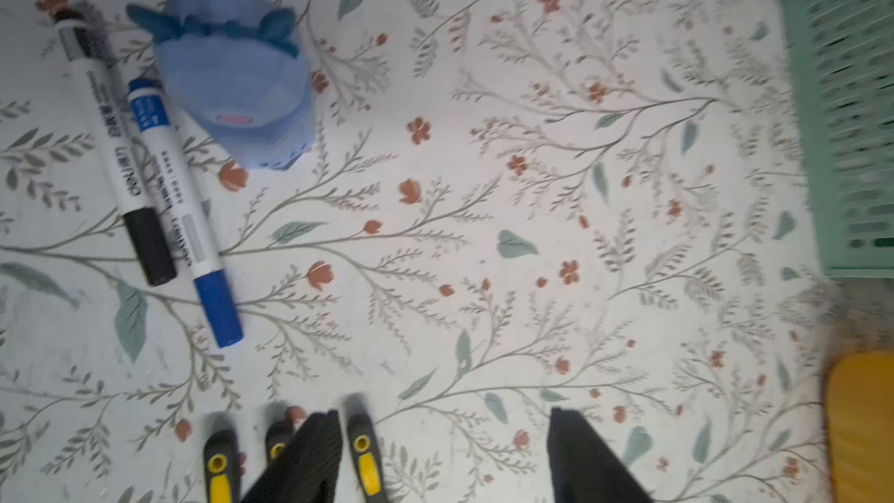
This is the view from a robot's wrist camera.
<question>Are my finger tips less than 100 centimetres off from the mint-green book organiser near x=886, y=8?</question>
<answer>Yep</answer>
<question>Are my finger tips less than 30 centimetres off from the blue marker near x=184, y=213?</question>
<answer>Yep</answer>
